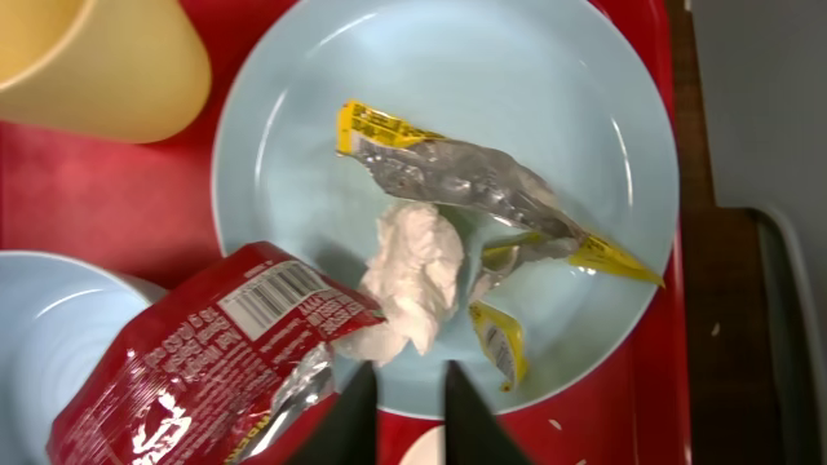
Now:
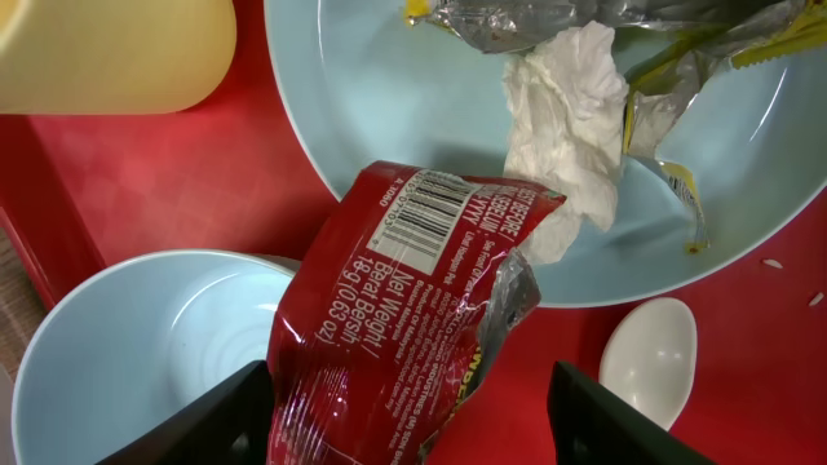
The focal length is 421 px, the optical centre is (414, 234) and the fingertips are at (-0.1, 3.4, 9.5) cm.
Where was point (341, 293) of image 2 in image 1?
[180, 331]
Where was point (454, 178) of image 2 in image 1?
[312, 275]
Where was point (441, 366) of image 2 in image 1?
[231, 414]
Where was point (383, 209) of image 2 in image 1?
[244, 279]
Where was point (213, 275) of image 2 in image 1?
[94, 285]
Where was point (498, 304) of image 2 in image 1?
[295, 381]
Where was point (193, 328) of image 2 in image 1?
[51, 328]
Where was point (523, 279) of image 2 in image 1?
[326, 369]
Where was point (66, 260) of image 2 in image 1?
out of view
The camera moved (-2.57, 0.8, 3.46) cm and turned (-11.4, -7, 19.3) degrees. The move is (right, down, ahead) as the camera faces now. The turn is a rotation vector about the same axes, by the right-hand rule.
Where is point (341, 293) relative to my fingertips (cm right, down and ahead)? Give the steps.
Match in image 1: (180, 331)
Lens distortion: small
Without the rotation = (180, 331) rotated by (11.4, 7, -19.3) degrees = (277, 301)
Disparity in x = 277 - 341 = -64 px
Pixels from centre = 277 - 414 = -137 px
Depth = (focal length * move right - pixels from centre * move ahead) / disparity = (421 * (-2.57) - (-137) * 3.46) / (-64) = (-1081.97 - (-474.02)) / (-64) = -607.95 / (-64) = 9.5 cm
Right of the camera = (x - centre x) * depth / focal length = (341 - 414) * 9.5 / 421 = -1.6 cm
Down from the camera = (y - centre y) * depth / focal length = (293 - 234) * 9.5 / 421 = 1.3 cm
From the fingertips = (right, down, depth) - fingertips = (-1.6, 1.3, 9.5) - (-0.1, 3.4, 9.5) = (-1.5, -2.1, 0.0) cm
Between the fingers? no
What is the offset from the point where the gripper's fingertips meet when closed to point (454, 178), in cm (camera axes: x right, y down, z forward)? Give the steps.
Match in image 1: (312, 275)
Lens distortion: small
Without the rotation = (312, 275) rotated by (11.4, 7, -19.3) degrees = (370, 215)
Disparity in x = 370 - 454 = -84 px
Pixels from centre = 370 - 414 = -44 px
Depth = (focal length * move right - pixels from centre * move ahead) / disparity = (421 * (-2.57) - (-44) * 3.46) / (-84) = (-1081.97 - (-152.24)) / (-84) = -929.73 / (-84) = 11.1 cm
Right of the camera = (x - centre x) * depth / focal length = (454 - 414) * 11.1 / 421 = 1.1 cm
Down from the camera = (y - centre y) * depth / focal length = (178 - 234) * 11.1 / 421 = -1.5 cm
From the fingertips = (right, down, depth) - fingertips = (1.1, -1.5, 11.1) - (-0.1, 3.4, 9.5) = (1.2, -4.9, 1.6) cm
Between the fingers? no
